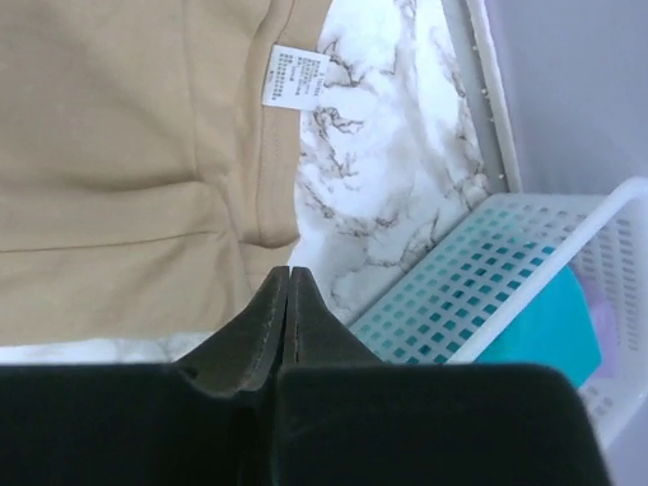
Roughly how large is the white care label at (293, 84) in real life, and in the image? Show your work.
Real size ≈ 3.1 cm
Edges: (289, 107), (301, 50)
Size in pixels = √((301 - 289)² + (107 - 50)²) = 58 px
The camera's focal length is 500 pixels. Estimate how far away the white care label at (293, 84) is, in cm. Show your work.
Distance = focal length · real size / size in pixels = 500 · 3.1 / 58 = 26.7 cm
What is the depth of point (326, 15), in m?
0.27
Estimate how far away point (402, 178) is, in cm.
33.9
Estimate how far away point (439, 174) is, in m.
0.36
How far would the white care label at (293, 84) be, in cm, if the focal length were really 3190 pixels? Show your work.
Distance = focal length · real size / size in pixels = 3190 · 3.1 / 58 = 170.5 cm
